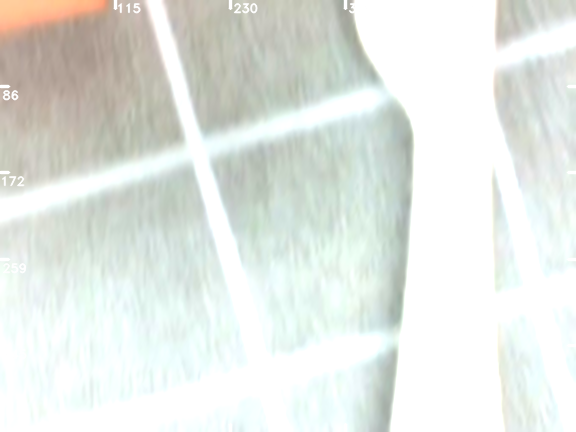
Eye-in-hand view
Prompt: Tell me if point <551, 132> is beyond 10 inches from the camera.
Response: no

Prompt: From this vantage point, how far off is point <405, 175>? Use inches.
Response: 7.4 inches

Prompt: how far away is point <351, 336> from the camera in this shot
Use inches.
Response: 7.5 inches

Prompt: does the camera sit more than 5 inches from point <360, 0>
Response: yes

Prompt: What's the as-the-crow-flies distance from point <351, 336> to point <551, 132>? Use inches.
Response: 2.0 inches

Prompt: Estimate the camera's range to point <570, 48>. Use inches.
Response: 7.4 inches

